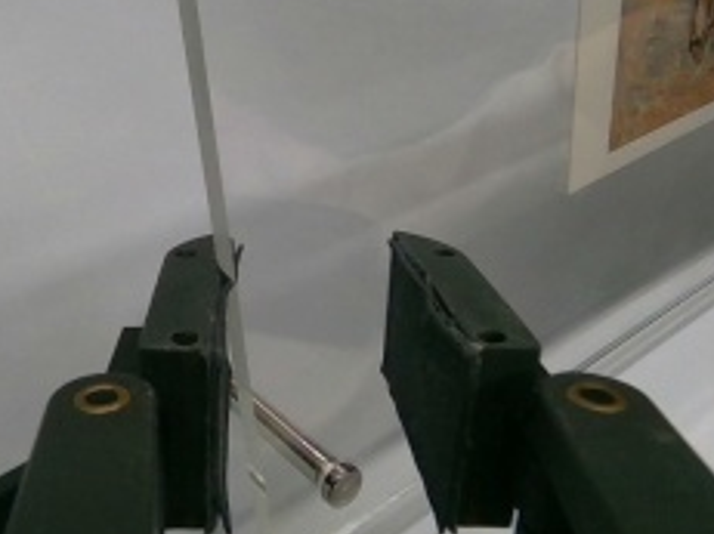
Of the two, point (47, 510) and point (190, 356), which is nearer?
point (47, 510)

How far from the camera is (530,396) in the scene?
0.080m

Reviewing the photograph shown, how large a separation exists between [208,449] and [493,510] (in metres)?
0.035

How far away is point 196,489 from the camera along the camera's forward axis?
0.257ft

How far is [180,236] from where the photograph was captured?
0.178 m

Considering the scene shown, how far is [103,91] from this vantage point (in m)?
0.202

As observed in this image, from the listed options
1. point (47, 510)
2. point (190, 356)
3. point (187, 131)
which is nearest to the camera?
point (47, 510)

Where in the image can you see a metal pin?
[298,452]

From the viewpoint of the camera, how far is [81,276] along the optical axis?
0.160m

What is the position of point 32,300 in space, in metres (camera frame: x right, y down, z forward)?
(-0.078, 0.008, 0.151)

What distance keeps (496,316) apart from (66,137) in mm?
148

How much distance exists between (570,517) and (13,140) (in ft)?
0.566

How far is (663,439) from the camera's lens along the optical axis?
0.071 m

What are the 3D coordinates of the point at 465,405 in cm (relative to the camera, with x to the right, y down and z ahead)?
(1.2, 1.6, 8.1)

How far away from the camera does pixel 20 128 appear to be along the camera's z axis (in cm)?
18.1

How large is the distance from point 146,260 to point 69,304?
2.4 centimetres

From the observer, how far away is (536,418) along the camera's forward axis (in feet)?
0.254

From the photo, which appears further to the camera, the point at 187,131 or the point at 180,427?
the point at 187,131
